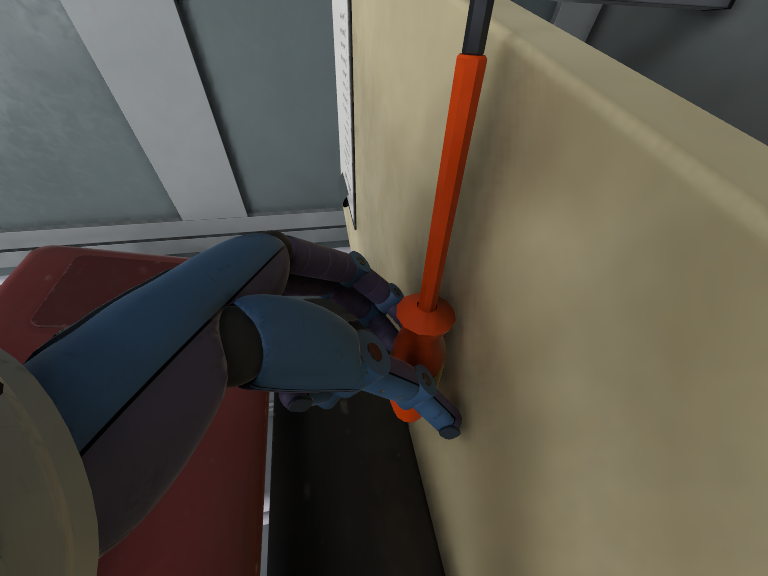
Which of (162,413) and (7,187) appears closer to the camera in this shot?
(162,413)

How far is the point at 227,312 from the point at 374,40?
282mm

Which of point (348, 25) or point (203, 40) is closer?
point (348, 25)

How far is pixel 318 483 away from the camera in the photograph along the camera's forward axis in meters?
0.253

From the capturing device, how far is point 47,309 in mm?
234

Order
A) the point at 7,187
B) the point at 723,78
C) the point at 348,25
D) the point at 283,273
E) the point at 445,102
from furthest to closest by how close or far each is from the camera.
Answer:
1. the point at 7,187
2. the point at 723,78
3. the point at 348,25
4. the point at 445,102
5. the point at 283,273

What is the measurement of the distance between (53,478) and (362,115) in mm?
392

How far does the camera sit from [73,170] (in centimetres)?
88.6

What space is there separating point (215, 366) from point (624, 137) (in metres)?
0.100

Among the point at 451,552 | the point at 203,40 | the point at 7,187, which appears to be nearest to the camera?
the point at 451,552

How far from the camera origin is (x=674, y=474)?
0.194 ft

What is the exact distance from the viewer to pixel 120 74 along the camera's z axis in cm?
72.4

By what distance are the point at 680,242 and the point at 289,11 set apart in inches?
37.09

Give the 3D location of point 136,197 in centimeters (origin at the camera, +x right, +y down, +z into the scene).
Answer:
(-78.3, -28.6, 98.4)

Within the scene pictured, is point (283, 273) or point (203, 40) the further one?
point (203, 40)

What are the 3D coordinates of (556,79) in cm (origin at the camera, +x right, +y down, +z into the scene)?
(4.3, -5.2, 7.7)

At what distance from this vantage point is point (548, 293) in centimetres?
8.8

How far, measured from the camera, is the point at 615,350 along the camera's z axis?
69 mm

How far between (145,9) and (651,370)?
3.288 feet

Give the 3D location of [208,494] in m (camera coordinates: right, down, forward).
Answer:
(-0.107, 0.125, 0.189)

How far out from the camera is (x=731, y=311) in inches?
1.89

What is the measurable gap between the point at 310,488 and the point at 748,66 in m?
0.957

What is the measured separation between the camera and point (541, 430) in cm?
9.7
